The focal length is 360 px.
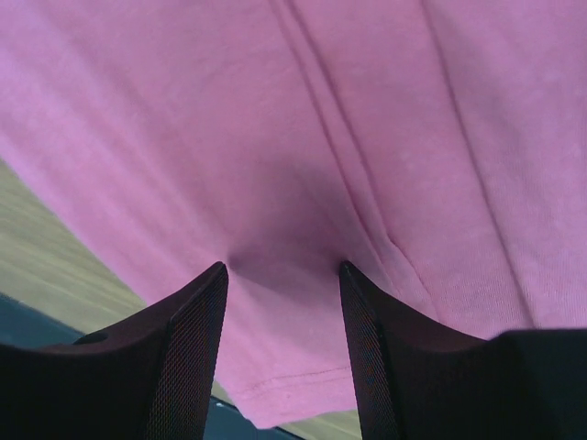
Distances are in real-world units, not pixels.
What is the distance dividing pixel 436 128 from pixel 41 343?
28.0 centimetres

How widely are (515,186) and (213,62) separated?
11.5cm

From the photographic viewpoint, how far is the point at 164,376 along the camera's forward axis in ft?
0.261

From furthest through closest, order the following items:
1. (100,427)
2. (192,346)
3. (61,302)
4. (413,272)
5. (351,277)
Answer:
(61,302) → (413,272) → (351,277) → (192,346) → (100,427)

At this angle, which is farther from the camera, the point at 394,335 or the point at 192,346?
the point at 192,346

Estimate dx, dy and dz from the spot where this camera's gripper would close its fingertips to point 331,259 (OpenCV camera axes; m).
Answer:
(0.022, -0.003, 0.013)

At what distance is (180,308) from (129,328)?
1.5 cm

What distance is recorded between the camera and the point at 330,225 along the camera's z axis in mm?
152

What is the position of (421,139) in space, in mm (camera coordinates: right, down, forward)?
(44, -29, 127)

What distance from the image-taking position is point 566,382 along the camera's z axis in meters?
0.031

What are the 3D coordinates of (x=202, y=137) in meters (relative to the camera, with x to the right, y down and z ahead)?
(-0.037, -0.034, 0.142)

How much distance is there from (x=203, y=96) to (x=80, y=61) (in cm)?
4.5

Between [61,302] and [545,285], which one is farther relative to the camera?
[61,302]

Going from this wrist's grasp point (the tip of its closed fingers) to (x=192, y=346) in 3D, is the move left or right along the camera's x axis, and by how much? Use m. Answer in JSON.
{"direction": "left", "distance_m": 0.023}

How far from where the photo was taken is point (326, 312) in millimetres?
179

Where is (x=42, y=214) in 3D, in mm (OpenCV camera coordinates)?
(-122, -3, 172)

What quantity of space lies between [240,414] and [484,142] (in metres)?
0.224

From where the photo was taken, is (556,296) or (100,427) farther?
(556,296)

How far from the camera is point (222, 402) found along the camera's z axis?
24.1 cm

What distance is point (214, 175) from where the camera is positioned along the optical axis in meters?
0.151

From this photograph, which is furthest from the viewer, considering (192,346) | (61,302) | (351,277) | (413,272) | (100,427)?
(61,302)

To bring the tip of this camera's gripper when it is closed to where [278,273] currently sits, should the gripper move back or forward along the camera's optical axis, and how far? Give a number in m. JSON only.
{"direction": "forward", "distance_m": 0.023}

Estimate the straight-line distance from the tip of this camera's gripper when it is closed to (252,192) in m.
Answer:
0.034

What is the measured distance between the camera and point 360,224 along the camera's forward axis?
0.148 m

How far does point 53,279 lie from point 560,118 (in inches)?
9.71

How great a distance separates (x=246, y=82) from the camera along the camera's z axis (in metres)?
0.128

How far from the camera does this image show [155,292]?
7.42 inches
